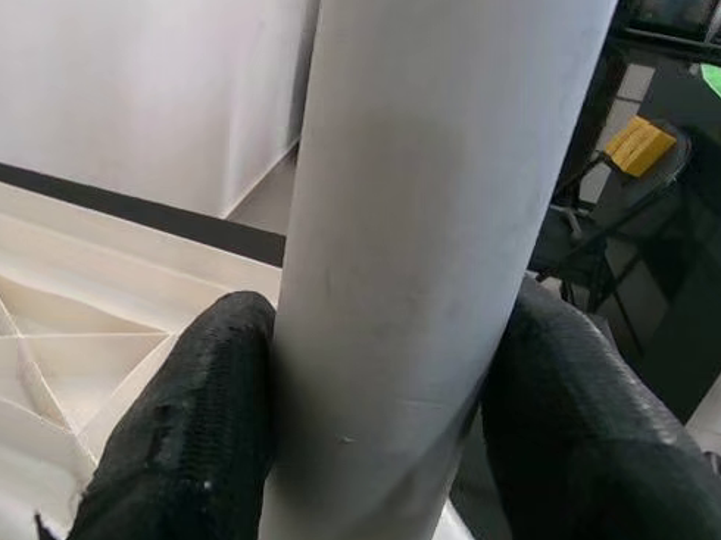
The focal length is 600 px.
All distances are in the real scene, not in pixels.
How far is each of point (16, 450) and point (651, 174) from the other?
3.708 ft

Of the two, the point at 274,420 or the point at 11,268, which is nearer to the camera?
the point at 274,420

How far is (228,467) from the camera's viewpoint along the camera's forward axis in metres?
0.061

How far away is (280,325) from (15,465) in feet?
0.875

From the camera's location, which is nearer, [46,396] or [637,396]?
[637,396]

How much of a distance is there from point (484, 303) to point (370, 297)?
0.014 m

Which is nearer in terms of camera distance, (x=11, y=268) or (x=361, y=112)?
(x=361, y=112)

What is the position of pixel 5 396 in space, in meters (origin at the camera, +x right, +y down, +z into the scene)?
(-0.190, 0.068, 0.309)

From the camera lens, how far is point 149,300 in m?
0.411

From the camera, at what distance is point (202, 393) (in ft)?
0.221

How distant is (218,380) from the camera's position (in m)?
0.071

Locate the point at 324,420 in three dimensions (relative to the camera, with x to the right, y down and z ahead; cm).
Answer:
(-0.5, 1.9, 7.6)

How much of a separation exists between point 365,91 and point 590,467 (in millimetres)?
44

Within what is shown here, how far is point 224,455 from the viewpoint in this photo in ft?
0.202

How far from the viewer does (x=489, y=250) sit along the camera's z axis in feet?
0.217

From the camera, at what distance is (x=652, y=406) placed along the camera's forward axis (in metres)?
0.064

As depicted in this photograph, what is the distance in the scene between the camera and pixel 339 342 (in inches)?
2.80

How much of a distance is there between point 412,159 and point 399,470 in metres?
0.041

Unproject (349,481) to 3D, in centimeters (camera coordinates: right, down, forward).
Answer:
(-0.2, 2.8, 7.9)

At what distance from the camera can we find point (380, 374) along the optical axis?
0.233 feet

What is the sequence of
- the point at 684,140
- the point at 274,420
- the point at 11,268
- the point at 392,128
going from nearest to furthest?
the point at 392,128
the point at 274,420
the point at 11,268
the point at 684,140

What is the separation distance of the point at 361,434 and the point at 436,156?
36 mm

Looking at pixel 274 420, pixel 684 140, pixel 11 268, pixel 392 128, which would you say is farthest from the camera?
pixel 684 140
